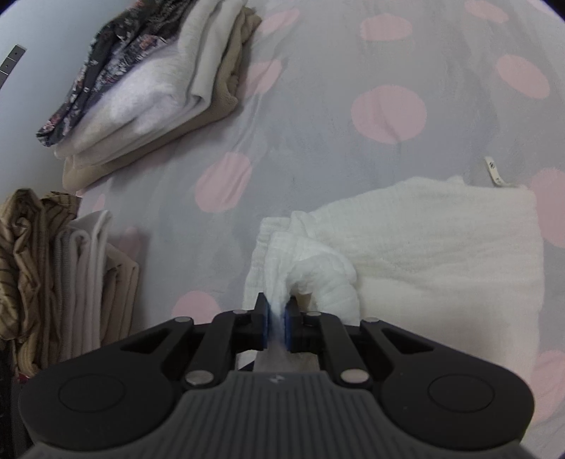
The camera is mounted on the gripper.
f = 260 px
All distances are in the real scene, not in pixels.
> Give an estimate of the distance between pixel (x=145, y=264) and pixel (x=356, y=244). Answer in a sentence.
It's about 28.6 centimetres.
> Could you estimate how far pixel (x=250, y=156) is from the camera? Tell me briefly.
Looks like 28.3 centimetres.
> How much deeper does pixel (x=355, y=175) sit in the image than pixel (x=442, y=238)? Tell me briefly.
Around 8.0 centimetres deeper.
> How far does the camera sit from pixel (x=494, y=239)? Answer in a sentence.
Its depth is about 12.7 centimetres.
